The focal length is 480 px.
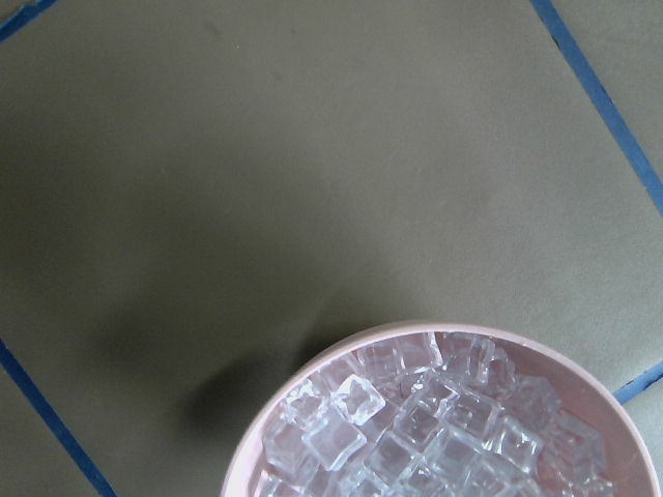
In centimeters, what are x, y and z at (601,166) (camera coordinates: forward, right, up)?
(29.6, 16.6, 5.0)

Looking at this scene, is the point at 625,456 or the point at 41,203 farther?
the point at 41,203

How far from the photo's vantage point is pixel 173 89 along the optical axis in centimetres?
29.4

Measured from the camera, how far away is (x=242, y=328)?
30.8 centimetres

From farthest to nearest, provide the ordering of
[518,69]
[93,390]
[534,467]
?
[93,390]
[518,69]
[534,467]

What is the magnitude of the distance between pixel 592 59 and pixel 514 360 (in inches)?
7.40

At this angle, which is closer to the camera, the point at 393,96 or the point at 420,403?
the point at 420,403

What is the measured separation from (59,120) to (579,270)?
1.113 ft

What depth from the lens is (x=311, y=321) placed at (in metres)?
0.307

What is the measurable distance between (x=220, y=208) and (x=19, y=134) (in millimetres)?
133

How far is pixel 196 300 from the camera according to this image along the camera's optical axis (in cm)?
30.7

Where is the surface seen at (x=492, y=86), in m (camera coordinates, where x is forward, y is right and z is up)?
(0.292, 0.098, 0.098)

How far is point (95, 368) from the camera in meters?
0.312

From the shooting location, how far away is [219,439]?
1.031 ft

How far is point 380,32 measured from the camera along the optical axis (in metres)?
0.290

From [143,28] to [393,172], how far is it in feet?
0.577

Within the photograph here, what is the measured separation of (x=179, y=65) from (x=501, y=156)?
20.6 centimetres

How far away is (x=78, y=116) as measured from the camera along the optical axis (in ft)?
0.974

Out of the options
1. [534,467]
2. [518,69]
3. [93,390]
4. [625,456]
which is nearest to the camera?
[625,456]

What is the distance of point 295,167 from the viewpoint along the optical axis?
299 mm

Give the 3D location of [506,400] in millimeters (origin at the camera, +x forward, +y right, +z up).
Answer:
(257, 93, -82)

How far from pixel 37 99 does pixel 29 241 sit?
0.292ft
